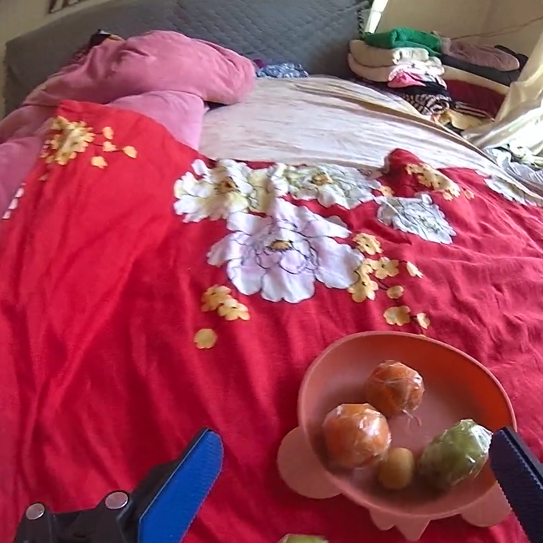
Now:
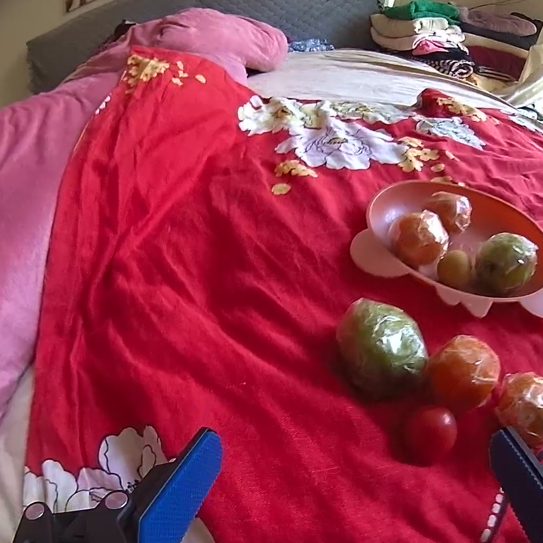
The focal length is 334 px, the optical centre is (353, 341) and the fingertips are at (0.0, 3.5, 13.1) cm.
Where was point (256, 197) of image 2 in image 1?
[176, 355]
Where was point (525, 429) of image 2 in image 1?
out of view
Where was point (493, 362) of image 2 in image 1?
out of view
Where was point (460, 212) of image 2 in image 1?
[410, 397]
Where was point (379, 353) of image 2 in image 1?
out of view
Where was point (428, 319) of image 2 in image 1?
[359, 537]
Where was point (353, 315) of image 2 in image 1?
out of view
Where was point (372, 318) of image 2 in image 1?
out of view
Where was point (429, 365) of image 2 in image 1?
out of view
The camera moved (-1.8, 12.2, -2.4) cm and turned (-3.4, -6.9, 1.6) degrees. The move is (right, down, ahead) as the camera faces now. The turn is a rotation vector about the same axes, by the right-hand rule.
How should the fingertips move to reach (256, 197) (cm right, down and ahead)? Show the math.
Same point in image 1: (176, 355)
Lens distortion: too large to triangulate
Estimated depth ~ 25.7 cm
Right of the camera ~ -8.3 cm
Down from the camera ~ -12.3 cm
From the fingertips = (right, down, depth) - fingertips = (-8.3, -12.3, 25.7) - (0.0, 3.5, 13.1) = (-8.3, -15.8, 12.6) cm
Would closing now pinch that exact spot? no
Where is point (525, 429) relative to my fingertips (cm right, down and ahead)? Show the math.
Same point in image 1: out of view, so can't triangulate
Estimated depth ~ 15.2 cm
Right of the camera ~ 8.9 cm
Down from the camera ~ 4.6 cm
From the fingertips = (right, down, depth) - fingertips = (8.9, 4.6, 15.2) - (0.0, 3.5, 13.1) = (8.9, 1.1, 2.1) cm
Would closing now pinch that exact spot? no
